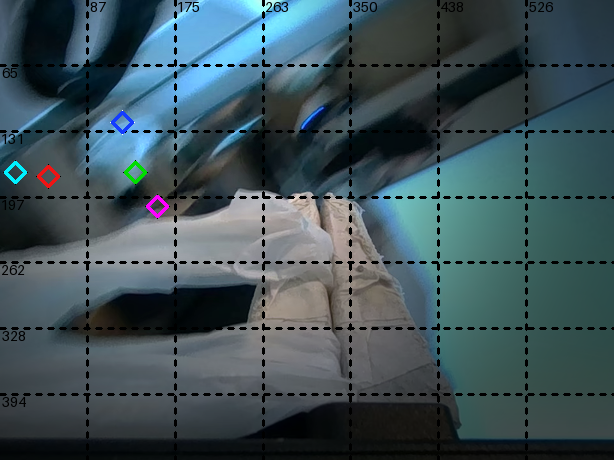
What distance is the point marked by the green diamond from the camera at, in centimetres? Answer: Maybe 109 cm.
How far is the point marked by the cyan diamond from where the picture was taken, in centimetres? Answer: The camera is 100 cm from the point marked by the cyan diamond.
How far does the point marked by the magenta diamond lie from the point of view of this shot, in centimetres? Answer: That's 115 cm.
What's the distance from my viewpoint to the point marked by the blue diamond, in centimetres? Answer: About 106 cm from the camera.
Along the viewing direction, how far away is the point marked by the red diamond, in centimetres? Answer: The point marked by the red diamond sits about 101 cm away.
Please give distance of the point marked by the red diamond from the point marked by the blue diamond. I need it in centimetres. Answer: The distance is about 23 cm.
